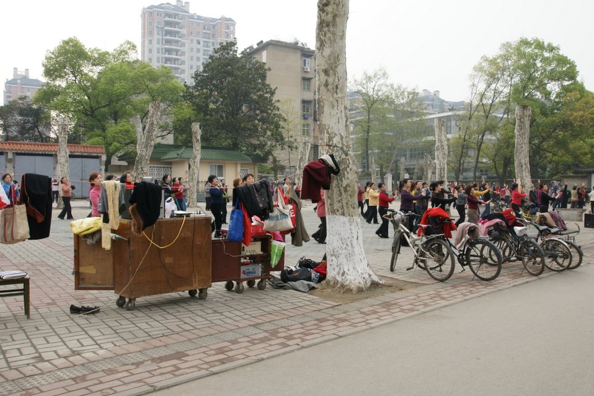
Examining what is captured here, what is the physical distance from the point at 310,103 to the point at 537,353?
60.3 m

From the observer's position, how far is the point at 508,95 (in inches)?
1671

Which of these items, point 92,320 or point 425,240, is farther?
point 425,240

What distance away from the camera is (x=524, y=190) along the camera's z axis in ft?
73.2

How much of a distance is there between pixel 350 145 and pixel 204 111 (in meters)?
38.9

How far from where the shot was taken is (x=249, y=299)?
719 cm

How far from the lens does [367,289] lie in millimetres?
7657

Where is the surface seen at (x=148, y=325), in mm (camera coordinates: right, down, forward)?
(-1738, 1488, 5850)

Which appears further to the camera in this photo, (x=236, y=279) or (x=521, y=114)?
(x=521, y=114)

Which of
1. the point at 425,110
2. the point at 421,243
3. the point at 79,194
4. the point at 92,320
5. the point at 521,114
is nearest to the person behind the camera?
the point at 92,320

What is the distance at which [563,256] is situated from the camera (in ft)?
30.3

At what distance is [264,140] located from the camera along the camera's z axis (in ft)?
154

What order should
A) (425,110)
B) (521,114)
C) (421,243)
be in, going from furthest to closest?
1. (425,110)
2. (521,114)
3. (421,243)

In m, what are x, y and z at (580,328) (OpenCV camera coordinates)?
(3.24, 1.49, 5.66)

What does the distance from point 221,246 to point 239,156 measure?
1534 inches

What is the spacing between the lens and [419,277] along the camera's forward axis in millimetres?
8867

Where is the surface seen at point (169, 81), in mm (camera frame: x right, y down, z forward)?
(-11517, -10535, 45236)

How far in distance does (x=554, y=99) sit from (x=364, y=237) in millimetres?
33214

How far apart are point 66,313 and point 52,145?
35347 millimetres

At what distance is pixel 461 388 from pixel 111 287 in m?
4.49

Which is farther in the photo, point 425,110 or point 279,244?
point 425,110

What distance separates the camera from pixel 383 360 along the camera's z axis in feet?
15.4

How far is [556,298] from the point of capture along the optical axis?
7220 mm
